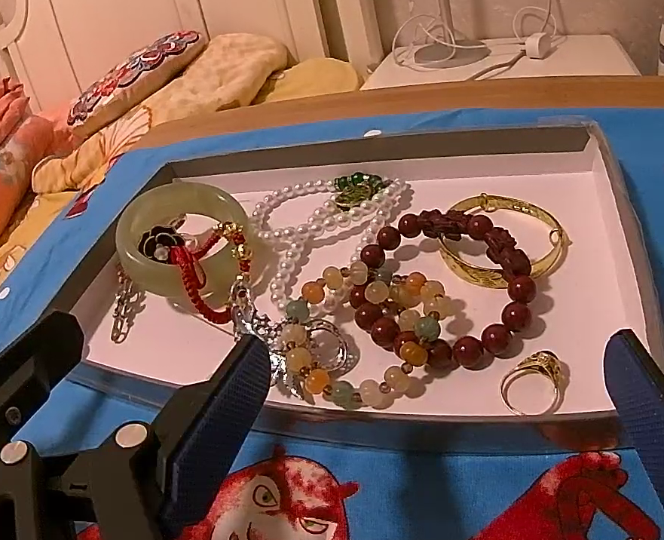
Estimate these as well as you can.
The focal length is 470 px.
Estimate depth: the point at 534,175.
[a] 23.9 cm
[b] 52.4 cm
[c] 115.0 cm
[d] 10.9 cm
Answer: a
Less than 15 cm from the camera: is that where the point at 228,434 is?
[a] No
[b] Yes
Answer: b
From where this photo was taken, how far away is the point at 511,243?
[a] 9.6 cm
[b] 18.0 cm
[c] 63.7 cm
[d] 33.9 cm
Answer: b
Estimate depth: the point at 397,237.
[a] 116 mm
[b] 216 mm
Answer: b
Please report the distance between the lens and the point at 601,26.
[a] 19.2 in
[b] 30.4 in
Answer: b
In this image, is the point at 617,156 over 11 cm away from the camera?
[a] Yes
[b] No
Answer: a
